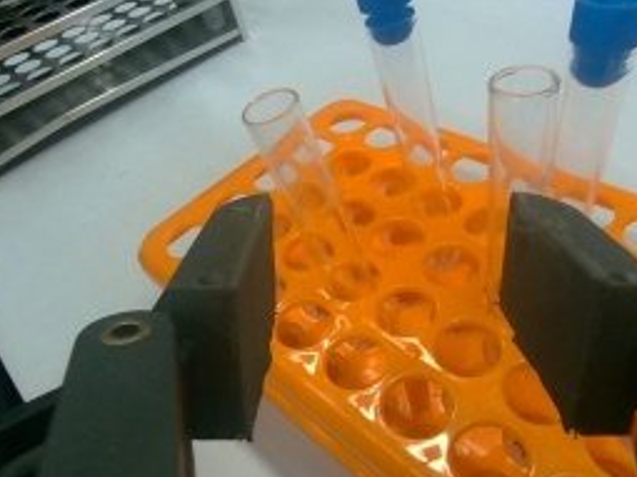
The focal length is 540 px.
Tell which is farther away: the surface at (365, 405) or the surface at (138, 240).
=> the surface at (138, 240)
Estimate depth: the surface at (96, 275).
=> about 0.284 m
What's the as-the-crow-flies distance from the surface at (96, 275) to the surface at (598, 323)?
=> about 0.260 m
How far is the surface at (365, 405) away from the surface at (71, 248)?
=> about 0.222 m
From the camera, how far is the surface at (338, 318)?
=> about 0.167 m
